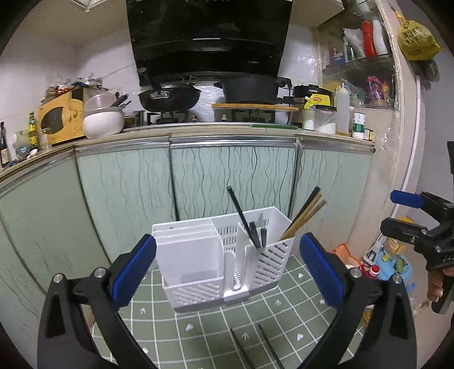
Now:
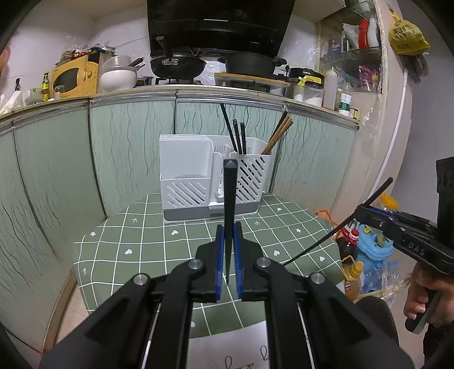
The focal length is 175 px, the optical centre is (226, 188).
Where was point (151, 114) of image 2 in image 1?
[143, 164]
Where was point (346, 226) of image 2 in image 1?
[365, 257]
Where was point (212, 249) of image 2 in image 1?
on the gripper
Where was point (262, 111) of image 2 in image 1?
[272, 151]
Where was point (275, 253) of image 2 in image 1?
[298, 337]
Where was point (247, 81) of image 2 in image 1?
[250, 108]
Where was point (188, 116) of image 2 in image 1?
[187, 164]
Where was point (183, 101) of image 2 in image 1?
[178, 147]
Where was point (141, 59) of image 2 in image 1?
[125, 96]
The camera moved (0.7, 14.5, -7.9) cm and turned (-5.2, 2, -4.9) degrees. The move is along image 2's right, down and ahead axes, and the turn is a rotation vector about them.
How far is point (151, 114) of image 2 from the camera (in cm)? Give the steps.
Match in image 1: (143, 164)
Lens distortion: too large to triangulate
Depth by eye ≈ 63.2 cm
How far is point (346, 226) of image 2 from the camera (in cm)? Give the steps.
Match in image 1: (365, 257)
Lens distortion: too large to triangulate
Depth by eye ≈ 76.0 cm
